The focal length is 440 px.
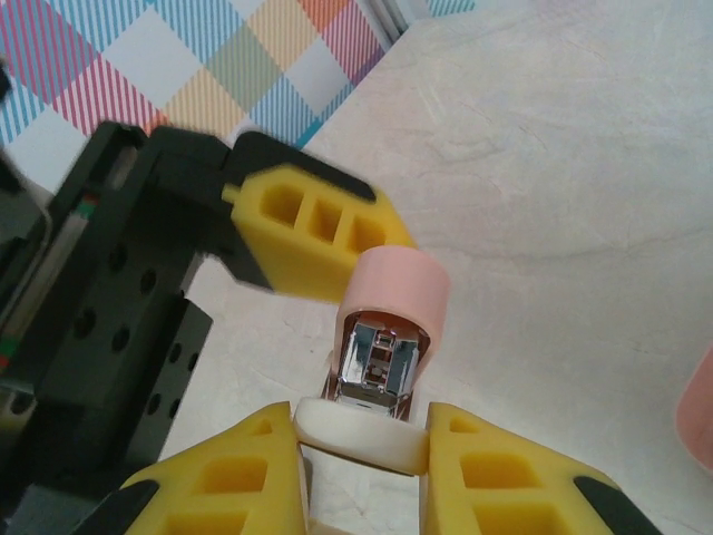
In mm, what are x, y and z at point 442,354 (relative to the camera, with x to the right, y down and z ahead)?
(67, 63, 321)

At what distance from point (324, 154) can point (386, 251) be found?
0.538 meters

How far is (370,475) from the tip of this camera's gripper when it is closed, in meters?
0.232

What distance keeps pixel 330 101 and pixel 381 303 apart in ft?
2.318

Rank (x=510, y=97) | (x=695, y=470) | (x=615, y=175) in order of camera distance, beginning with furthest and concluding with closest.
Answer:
(x=510, y=97)
(x=615, y=175)
(x=695, y=470)

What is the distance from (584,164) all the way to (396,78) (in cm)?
34.8

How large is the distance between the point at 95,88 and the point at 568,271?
56.7 centimetres

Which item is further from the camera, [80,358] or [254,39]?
[254,39]

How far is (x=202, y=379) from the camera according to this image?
465 millimetres

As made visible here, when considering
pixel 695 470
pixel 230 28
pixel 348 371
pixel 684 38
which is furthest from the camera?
pixel 230 28

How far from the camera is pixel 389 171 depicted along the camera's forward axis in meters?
0.494

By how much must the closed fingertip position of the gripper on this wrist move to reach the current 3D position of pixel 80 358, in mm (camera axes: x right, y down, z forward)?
(-61, -15, 3)

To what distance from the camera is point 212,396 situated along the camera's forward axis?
0.440m

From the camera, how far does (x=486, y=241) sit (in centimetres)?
36.0

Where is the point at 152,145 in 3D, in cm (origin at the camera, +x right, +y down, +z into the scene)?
(-5.0, -3.1, 10.9)

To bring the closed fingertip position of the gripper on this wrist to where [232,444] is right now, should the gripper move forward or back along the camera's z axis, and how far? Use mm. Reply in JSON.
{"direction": "back", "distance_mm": 19}

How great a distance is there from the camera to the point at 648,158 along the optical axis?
31.9 centimetres

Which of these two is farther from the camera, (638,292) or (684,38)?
(684,38)

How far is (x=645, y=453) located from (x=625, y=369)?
0.046m

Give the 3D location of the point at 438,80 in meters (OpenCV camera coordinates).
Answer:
(0.110, -0.237, 0.549)

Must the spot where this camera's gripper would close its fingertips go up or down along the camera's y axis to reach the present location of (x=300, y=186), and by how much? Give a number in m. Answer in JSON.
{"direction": "up", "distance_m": 0.056}

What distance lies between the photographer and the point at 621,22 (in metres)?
0.421

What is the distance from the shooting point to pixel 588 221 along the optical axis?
31.7cm

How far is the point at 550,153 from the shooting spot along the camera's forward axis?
1.230 feet

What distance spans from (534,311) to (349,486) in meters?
0.176

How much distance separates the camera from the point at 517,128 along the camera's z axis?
16.40 inches

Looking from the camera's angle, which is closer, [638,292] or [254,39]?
[638,292]
